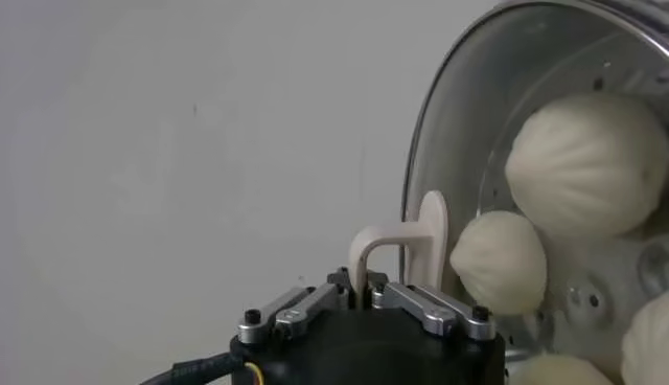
Estimate depth: point (104, 176).
A) 0.44 m
B) 0.20 m
C) 0.09 m
Answer:
A
How far are point (187, 182) and point (448, 158) from each other?
A) 0.33 m
B) 0.23 m
Answer:
A
How far would I have to move to get from point (584, 183) to point (524, 203) in a straight line?
A) 0.04 m
B) 0.02 m
Answer:
A
Need depth of point (584, 183) from the camera.
A) 0.15 m
B) 0.08 m
Answer:
A
What's the z-distance of point (157, 110) from the camera?
A) 0.31 m
B) 0.43 m
C) 0.22 m
Answer:
B
